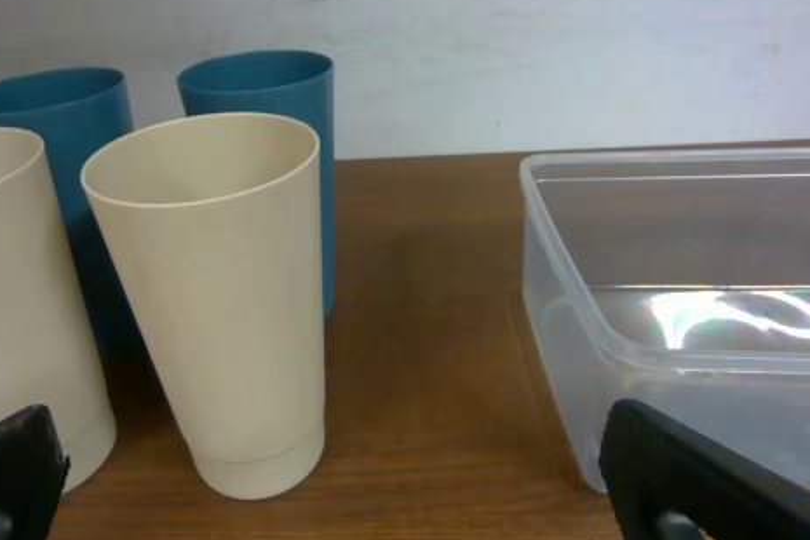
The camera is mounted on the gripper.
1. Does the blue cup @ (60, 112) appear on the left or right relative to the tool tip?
Left.
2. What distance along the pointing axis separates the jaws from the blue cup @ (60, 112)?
About 208 millimeters.
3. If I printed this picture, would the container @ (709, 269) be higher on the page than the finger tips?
Yes.
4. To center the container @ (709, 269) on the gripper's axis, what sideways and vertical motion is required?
Right by 251 millimeters; down by 116 millimeters.
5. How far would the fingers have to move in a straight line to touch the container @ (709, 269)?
About 379 millimeters.
